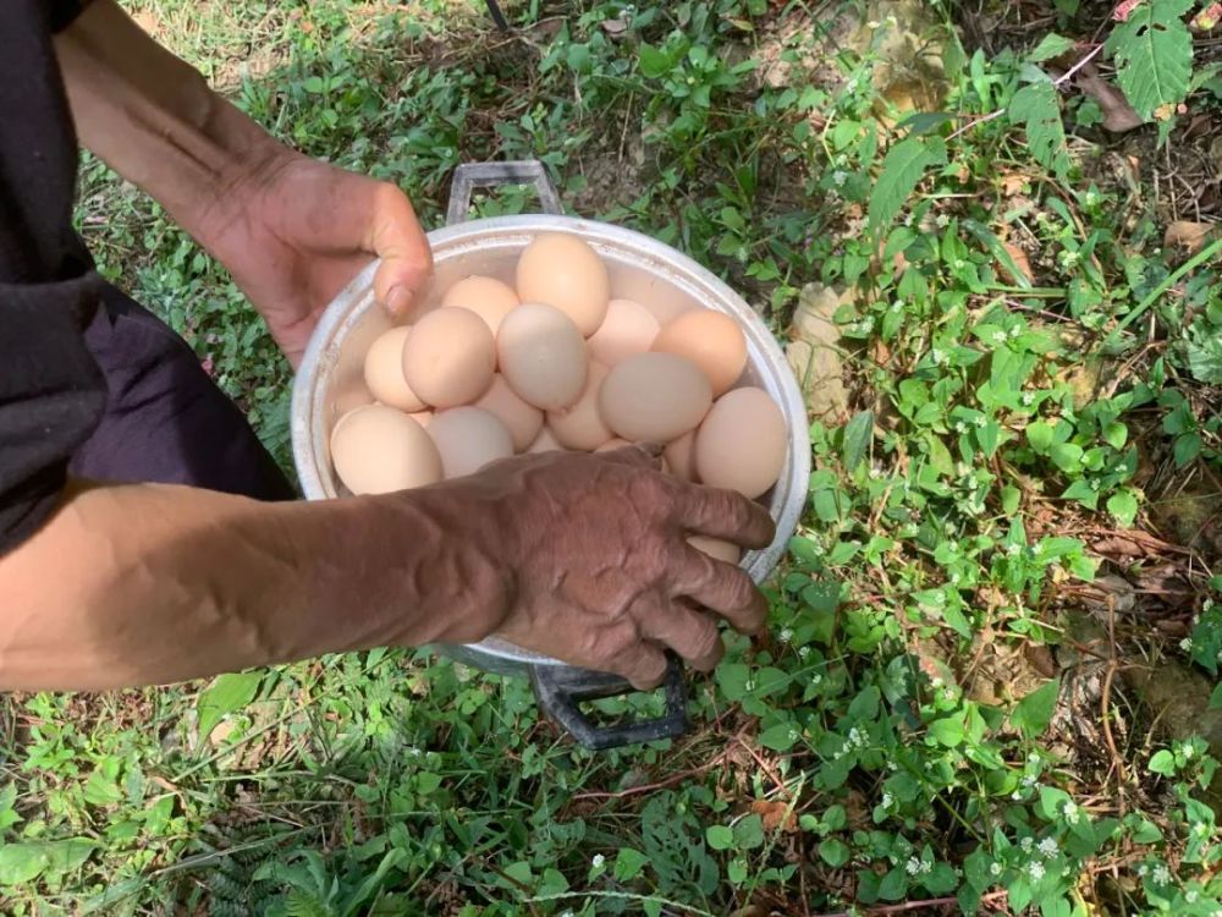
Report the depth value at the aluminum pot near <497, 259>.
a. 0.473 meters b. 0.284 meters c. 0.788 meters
c.
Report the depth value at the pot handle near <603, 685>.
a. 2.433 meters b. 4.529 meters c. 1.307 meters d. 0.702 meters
d.
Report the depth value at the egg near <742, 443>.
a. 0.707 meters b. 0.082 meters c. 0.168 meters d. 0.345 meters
a.
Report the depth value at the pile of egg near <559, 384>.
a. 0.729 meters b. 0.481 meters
a.
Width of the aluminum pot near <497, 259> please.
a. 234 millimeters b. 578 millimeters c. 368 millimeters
a.
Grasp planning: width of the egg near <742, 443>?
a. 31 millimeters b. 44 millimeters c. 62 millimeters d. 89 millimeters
b.
